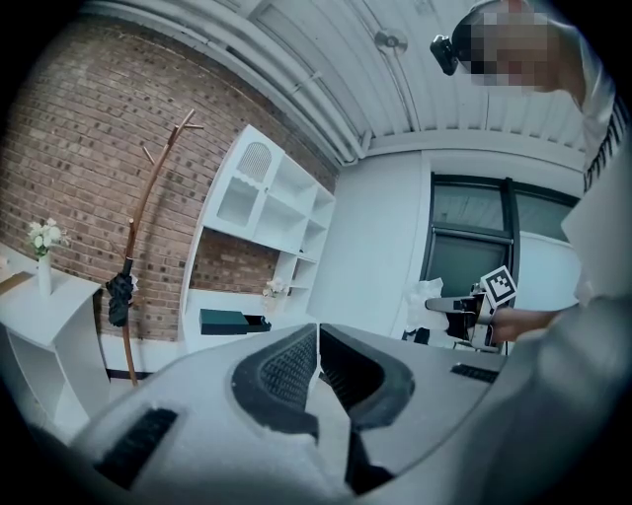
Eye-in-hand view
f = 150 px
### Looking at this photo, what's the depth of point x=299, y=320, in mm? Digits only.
1157

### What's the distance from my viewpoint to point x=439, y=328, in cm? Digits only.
25.5

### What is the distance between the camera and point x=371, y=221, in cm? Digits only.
150.4

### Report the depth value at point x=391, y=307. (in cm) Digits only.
118.9

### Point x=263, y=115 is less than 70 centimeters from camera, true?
no

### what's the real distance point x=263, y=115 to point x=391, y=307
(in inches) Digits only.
80.6

